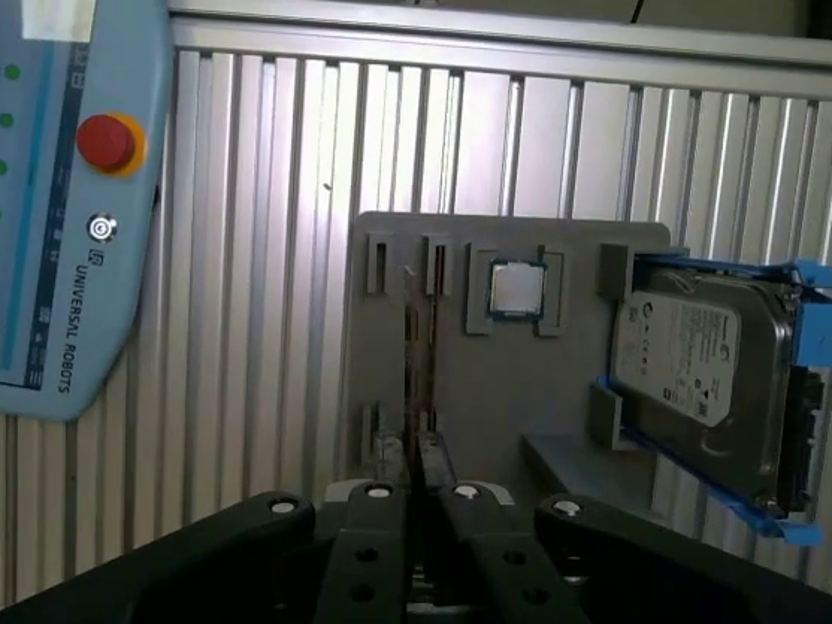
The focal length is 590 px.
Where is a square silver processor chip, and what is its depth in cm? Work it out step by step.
Pixel: (516, 281)
Edge pixels: (515, 316), (518, 261)
Size in pixels = √((518 − 515)² + (316 − 261)²) = 55 px
True size ≈ 3.5 cm
Depth = focal length × true size / size in pixels = 590 × 3.5 / 55 = 37.5 cm
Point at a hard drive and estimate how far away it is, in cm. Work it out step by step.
Pixel: (711, 385)
Edge pixels: (702, 477), (730, 273)
Size in pixels = √((730 − 702)² + (477 − 273)²) = 206 px
True size ≈ 10.0 cm
Depth = focal length × true size / size in pixels = 590 × 10.0 / 206 = 28.6 cm
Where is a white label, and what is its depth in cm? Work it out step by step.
Pixel: (678, 347)
Edge pixels: (666, 405), (684, 301)
Size in pixels = √((684 − 666)² + (405 − 301)²) = 106 px
True size ≈ 5.7 cm
Depth = focal length × true size / size in pixels = 590 × 5.7 / 106 = 31.7 cm
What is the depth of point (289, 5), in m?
0.363
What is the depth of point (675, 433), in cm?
30.7
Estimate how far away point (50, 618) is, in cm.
7.2
